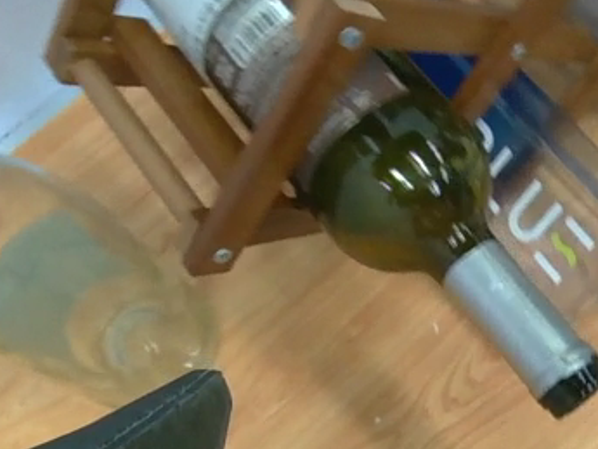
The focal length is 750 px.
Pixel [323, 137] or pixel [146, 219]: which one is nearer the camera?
Pixel [323, 137]
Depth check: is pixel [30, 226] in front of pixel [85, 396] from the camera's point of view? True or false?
True
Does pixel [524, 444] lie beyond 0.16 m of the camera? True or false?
True
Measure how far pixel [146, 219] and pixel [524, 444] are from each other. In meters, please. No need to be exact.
Approximately 0.28 m
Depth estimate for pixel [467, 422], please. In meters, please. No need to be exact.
Approximately 0.41 m
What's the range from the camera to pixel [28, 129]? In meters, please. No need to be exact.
Approximately 0.56 m
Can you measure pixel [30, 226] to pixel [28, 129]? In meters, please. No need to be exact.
Approximately 0.27 m
